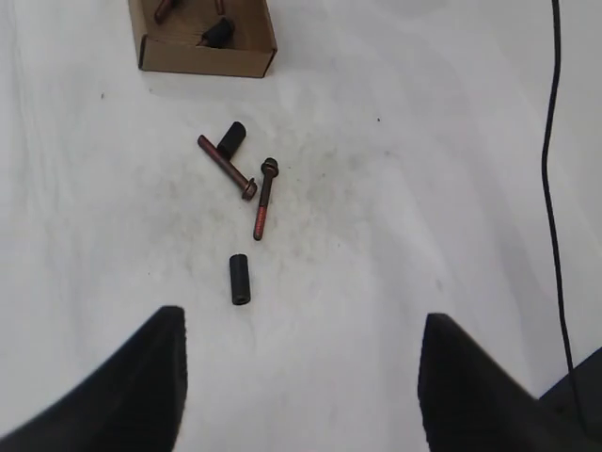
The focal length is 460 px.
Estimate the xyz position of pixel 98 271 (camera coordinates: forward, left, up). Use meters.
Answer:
(0.349, 0.151, -0.049)

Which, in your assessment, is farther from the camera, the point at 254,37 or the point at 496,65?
the point at 496,65

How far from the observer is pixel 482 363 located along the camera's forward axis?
10.3 cm

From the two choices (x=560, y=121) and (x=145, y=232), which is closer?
(x=145, y=232)

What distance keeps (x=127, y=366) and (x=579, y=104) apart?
65.1 centimetres

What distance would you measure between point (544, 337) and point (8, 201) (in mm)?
518

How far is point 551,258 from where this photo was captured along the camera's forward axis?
556mm

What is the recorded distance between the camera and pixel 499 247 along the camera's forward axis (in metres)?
0.530

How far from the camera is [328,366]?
1.276ft

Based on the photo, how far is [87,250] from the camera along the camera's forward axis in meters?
0.352

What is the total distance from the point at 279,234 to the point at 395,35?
0.349m

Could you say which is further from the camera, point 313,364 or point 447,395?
point 313,364

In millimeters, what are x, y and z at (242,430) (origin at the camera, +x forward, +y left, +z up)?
(339, 43, -163)

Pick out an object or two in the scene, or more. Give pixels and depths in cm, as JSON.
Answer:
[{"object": "counter", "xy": [423, 188], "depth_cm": 52.1}]

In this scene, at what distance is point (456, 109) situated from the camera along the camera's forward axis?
60.2 cm

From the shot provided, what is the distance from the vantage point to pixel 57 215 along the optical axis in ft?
1.162

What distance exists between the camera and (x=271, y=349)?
37.5 cm

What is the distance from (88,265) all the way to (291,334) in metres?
0.167
